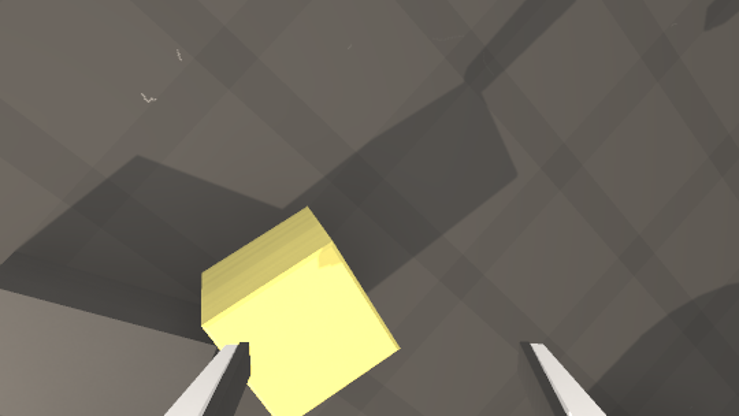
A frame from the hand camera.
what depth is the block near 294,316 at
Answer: 5.5 inches, roughly.
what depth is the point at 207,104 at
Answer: 6.2 inches, roughly.
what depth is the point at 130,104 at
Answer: 6.0 inches, roughly.
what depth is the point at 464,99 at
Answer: 7.1 inches, roughly.
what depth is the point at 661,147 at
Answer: 8.2 inches, roughly.
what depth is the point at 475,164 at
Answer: 7.4 inches, roughly.
